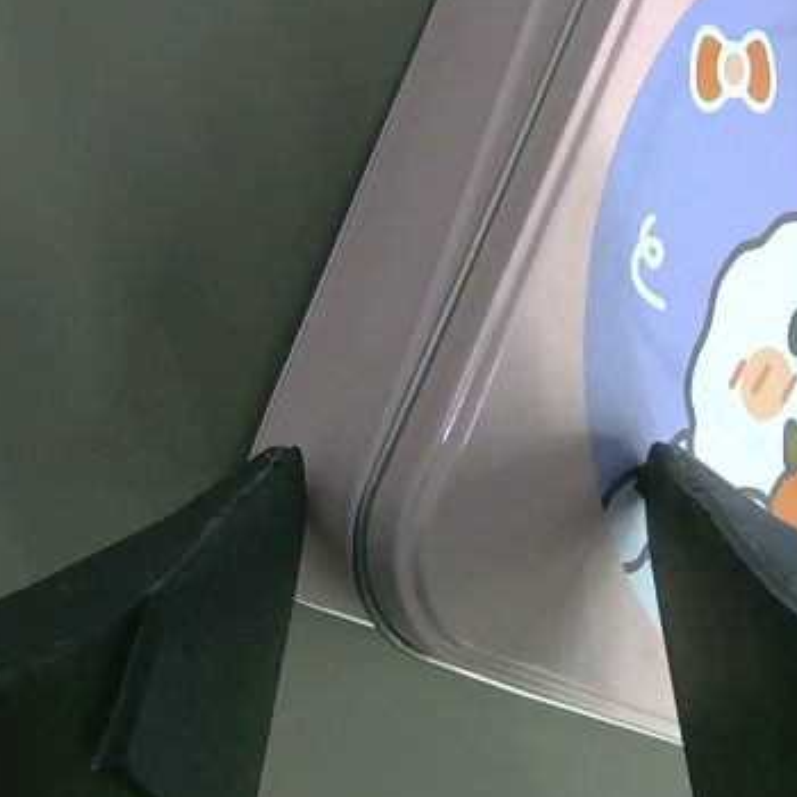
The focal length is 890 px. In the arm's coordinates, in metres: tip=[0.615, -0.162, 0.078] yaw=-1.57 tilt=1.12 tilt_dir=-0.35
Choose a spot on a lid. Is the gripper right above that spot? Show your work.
Lid: pixel (766, 244)
Going straight down, the gripper lands at: (472, 468)
Error right in the picture ~ 0.050 m
Error up in the picture ~ 0.041 m
Picture right, in the arm's axes = (cos(yaw), sin(yaw)) = (cos(-1.57), sin(-1.57)) = (0.001, -1.000)
Picture up, in the arm's axes = (-sin(yaw), cos(yaw)) = (1.000, 0.001)
Move = error right * picture right + error up * picture up = 0.050 * (0.001, -1.000) + 0.041 * (1.000, 0.001) = (0.041, -0.050) m
Goal = tip + move = (0.615, -0.162) + (0.041, -0.050) = (0.656, -0.212) m
Length of the move = sqrt(0.041**2 + (-0.050)**2) = 0.065 m
Lined up (within 0.02 m)? 0.065 >= 0.02, so no
